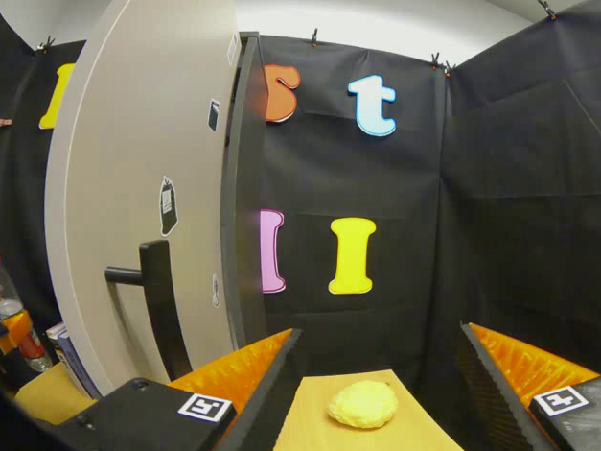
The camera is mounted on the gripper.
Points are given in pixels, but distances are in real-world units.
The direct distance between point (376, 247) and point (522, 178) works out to 53.2 cm.
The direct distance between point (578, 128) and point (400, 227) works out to 67.6 cm.
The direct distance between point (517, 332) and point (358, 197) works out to 68.0 cm.
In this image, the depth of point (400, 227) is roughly 100.5 cm.
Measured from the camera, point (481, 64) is 74.7 cm away.
